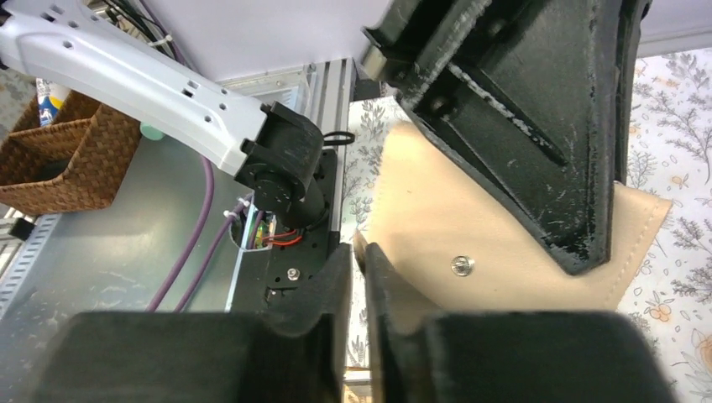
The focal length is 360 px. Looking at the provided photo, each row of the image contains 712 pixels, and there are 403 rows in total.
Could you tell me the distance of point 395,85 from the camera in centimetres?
12.9

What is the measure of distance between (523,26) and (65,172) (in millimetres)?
588

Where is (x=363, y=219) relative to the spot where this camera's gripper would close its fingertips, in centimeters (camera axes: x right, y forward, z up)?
(0.5, 29.1, 0.2)

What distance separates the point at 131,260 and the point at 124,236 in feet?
0.158

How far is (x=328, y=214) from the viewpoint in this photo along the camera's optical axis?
446 millimetres

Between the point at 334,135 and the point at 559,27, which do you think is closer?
the point at 559,27

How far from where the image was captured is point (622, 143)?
4.51 inches

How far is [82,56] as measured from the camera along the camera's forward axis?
28.3 centimetres

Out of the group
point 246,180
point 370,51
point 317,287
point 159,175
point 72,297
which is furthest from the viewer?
point 159,175

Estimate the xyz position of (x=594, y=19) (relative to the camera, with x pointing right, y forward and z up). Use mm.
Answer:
(62, 95, 49)

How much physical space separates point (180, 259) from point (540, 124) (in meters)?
0.459

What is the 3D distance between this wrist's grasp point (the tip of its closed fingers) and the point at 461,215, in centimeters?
4.4

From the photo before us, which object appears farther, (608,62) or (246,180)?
(246,180)

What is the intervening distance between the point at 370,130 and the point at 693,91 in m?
0.396

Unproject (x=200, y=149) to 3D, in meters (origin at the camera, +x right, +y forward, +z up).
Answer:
(-0.147, 0.334, 0.052)

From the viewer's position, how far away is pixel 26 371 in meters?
0.031

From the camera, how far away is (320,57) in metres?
0.628

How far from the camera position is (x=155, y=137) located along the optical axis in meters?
0.602

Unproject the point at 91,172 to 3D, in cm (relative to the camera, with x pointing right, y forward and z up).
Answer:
(-38.6, 51.8, 4.8)

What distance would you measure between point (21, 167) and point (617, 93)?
31.46 inches

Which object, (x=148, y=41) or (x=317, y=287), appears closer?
(x=317, y=287)

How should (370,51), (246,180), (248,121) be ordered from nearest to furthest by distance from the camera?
(370,51) < (248,121) < (246,180)

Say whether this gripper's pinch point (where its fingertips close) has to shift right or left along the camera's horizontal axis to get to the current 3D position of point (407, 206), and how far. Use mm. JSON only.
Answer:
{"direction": "right", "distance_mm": 22}

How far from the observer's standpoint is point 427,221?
158mm

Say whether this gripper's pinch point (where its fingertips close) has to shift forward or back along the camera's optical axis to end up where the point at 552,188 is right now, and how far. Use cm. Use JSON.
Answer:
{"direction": "back", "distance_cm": 3.5}

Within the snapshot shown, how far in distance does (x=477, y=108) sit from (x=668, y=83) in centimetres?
48.4

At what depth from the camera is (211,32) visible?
23.49 inches
